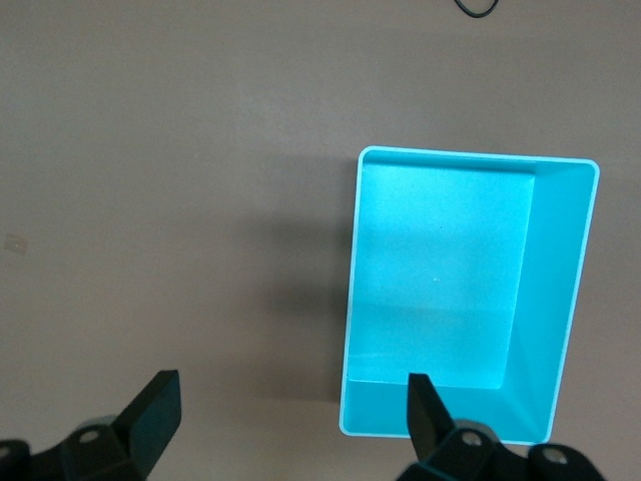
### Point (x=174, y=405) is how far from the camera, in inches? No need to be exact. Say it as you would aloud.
Six inches.

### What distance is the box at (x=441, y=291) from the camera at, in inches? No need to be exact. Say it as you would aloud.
Twenty inches.

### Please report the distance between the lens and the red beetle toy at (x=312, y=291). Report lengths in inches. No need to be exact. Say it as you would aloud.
No red beetle toy in this image.

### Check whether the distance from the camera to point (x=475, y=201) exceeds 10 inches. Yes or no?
Yes.

